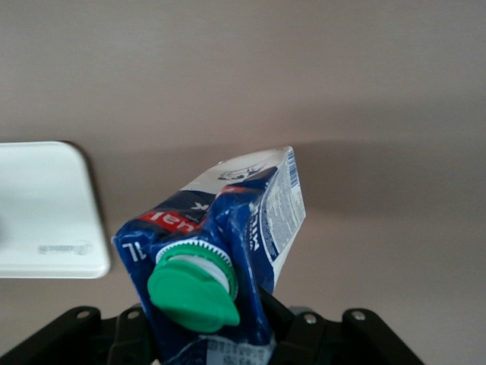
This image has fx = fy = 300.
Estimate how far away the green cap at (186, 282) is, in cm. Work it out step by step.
True size ≈ 3.3 cm
Edges: (157, 263), (239, 318)
Apparent size = √((239 − 157)² + (318 − 263)²) = 99 px
Depth = focal length × true size / apparent size = 300 × 3.3 / 99 = 10.0 cm
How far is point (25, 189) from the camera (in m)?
0.419
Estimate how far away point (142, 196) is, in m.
0.416
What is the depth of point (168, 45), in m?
0.342
